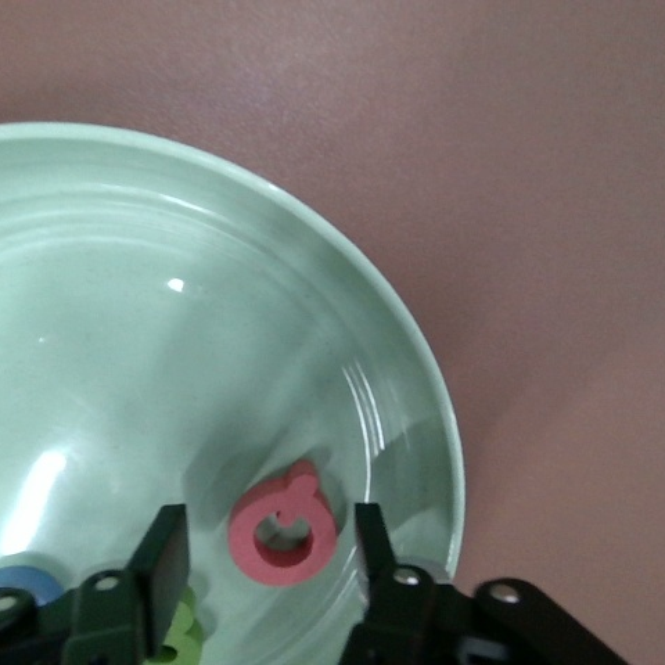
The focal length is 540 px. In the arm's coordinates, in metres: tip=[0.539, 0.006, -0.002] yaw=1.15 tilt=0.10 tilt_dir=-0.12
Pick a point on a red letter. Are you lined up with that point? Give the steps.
Red letter: pixel (281, 528)
Spot straight below the gripper: (269, 528)
Error right in the picture ≈ 0.004 m
Error up in the picture ≈ -0.001 m
Picture right, in the arm's axes = (cos(yaw), sin(yaw)) = (cos(1.15), sin(1.15)) = (0.408, 0.913)
Picture up, in the arm's axes = (-sin(yaw), cos(yaw)) = (-0.913, 0.408)
Move = error right × picture right + error up × picture up = 0.004 × (0.408, 0.913) + (-0.001) × (-0.913, 0.408) = (0.003, 0.003) m
Goal = tip + move = (0.539, 0.006) + (0.003, 0.003) = (0.542, 0.009) m
Length of the move = √(0.003² + 0.003²) = 0.004 m
Lined up (within 0.02 m)? 0.004 < 0.02, so yes
